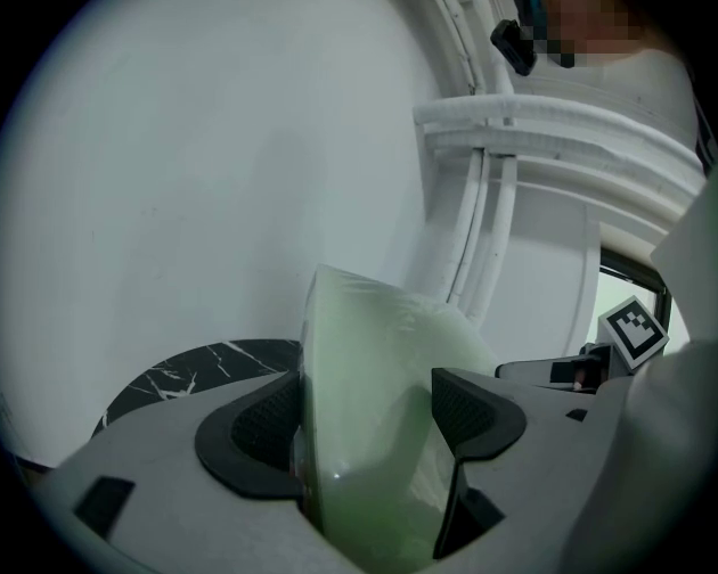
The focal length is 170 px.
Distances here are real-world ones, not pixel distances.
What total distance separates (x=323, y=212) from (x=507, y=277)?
984 millimetres

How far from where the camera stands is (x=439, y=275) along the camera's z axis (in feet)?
3.264

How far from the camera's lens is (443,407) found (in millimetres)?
72

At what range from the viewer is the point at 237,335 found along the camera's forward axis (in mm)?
417

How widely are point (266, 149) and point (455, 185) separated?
1.180 metres

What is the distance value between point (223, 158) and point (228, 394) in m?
0.468

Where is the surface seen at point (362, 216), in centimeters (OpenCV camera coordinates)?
(1.5, -27.9, 65.6)

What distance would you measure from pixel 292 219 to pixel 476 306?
78.9cm

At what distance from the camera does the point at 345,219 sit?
595mm

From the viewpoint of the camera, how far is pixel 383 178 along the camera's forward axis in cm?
67.0

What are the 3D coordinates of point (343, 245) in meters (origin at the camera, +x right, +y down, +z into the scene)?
(-0.057, -0.155, 0.627)

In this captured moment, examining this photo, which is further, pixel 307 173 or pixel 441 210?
pixel 441 210

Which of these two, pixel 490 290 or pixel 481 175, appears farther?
pixel 481 175

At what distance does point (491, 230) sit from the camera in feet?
2.336

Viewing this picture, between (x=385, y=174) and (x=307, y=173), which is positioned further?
(x=385, y=174)

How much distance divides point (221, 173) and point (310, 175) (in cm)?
24.2

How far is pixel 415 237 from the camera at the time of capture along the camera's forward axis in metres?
1.043

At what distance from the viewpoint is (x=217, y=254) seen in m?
0.334

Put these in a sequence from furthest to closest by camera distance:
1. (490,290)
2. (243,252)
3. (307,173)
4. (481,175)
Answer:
(481,175), (490,290), (307,173), (243,252)

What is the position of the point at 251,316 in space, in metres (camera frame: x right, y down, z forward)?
(-0.305, 0.082, 0.440)

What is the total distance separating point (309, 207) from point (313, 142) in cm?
19.8

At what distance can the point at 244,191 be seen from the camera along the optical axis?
0.336 meters

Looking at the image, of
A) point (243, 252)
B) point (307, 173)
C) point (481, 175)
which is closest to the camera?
point (243, 252)
